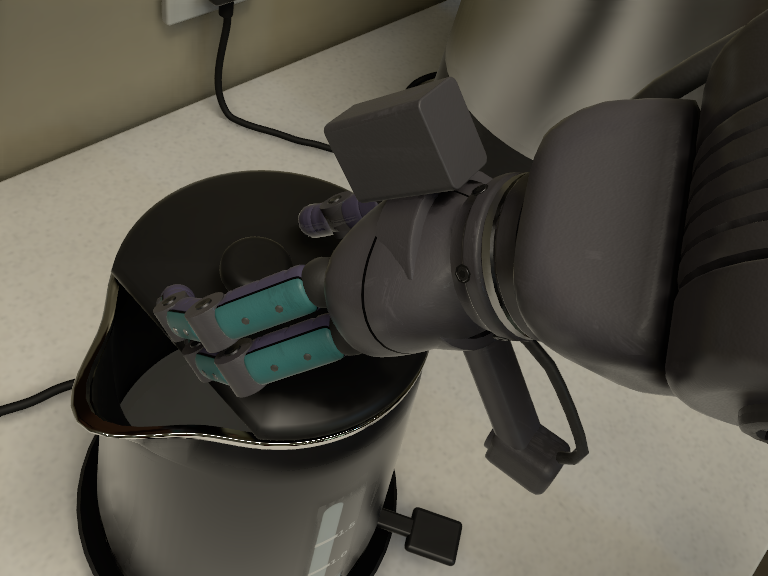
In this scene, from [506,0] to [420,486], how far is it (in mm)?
324

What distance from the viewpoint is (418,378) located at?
0.887 ft

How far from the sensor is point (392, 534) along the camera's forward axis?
0.437m

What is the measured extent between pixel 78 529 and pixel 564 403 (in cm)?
30.7

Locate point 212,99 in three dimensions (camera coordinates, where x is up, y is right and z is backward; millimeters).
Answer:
(166, -151, -626)

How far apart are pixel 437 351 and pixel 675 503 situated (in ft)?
0.637

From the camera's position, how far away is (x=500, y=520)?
18.00 inches

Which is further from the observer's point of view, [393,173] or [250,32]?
[250,32]

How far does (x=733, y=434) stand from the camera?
53.8 cm

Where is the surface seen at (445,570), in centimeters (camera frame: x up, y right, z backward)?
(-17.1, 3.7, -43.1)

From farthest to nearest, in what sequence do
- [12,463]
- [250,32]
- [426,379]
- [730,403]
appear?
[250,32] → [426,379] → [12,463] → [730,403]

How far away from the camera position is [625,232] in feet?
0.406

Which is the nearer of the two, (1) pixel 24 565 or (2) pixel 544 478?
(2) pixel 544 478

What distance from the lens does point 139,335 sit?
1.122 feet

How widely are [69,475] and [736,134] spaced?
1.345 feet

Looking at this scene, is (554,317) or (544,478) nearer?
(554,317)

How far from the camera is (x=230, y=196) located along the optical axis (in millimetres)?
274

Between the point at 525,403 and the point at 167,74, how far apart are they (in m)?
0.488

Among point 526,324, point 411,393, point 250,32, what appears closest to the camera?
point 526,324

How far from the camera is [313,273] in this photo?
173 mm

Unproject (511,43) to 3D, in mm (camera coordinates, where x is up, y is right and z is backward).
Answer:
(165, 86, -482)

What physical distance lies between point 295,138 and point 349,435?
417 millimetres

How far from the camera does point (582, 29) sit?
1.451ft
